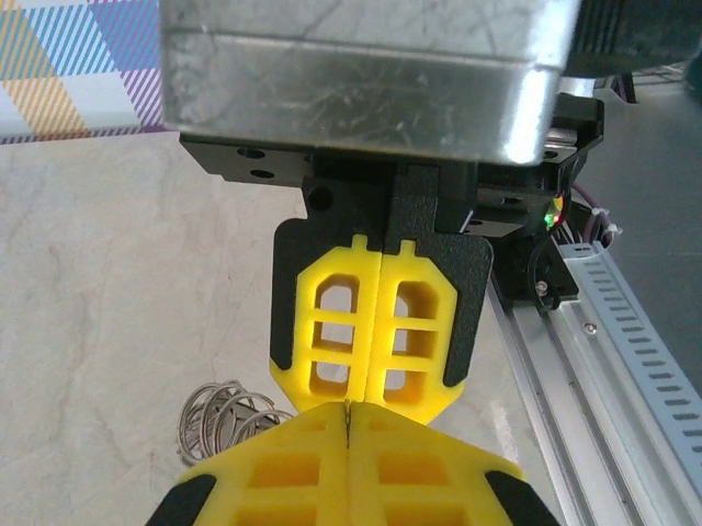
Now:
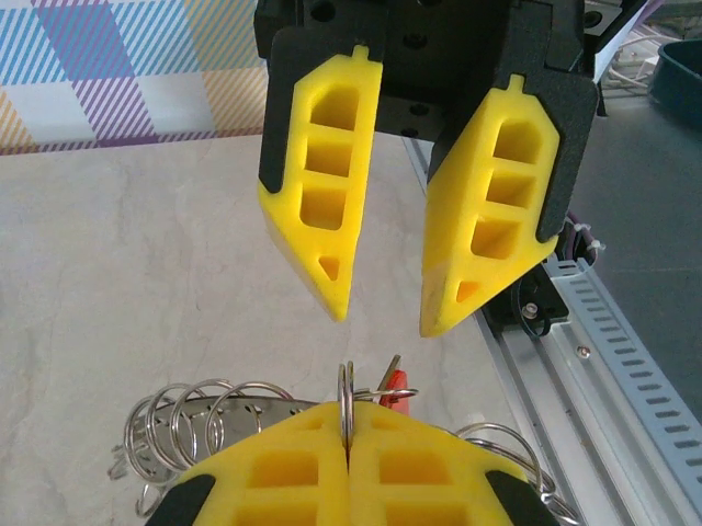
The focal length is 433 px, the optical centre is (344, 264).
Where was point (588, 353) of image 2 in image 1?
[595, 329]
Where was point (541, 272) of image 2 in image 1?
[554, 253]
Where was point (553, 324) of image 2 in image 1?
[562, 302]
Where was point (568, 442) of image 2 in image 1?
[568, 409]
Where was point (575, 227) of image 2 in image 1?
[593, 211]
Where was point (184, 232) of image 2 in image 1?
[219, 211]
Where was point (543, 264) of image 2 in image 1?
[558, 246]
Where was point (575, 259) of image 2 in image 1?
[591, 241]
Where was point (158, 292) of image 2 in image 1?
[194, 263]
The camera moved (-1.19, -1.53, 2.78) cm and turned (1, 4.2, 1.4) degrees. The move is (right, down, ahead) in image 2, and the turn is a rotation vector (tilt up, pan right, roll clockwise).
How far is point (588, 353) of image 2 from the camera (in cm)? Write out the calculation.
Same point in image 1: (595, 329)
Lens distortion: small
Without the rotation = (595, 329) rotated by (-1, -4.2, -1.4) degrees = (556, 329)
Shift in x = 556 - 588 = -32 px
Pixels from centre = 556 - 344 = 212 px
Depth = (focal length * move right - pixels from centre * move ahead) / shift = (433 * (-1.19) - 212 * 2.78) / (-32) = (-515.27 - 589.36) / (-32) = -1104.63 / (-32) = 34.5 cm
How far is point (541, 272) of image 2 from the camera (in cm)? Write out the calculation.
Same point in image 1: (554, 253)
Lens distortion: small
Without the rotation = (554, 253) rotated by (-1, -4.2, -1.4) degrees = (516, 256)
Shift in x = 516 - 541 = -25 px
Pixels from centre = 516 - 344 = 172 px
Depth = (focal length * move right - pixels from centre * move ahead) / shift = (433 * (-1.19) - 172 * 2.78) / (-25) = (-515.27 - 478.16) / (-25) = -993.43 / (-25) = 39.7 cm
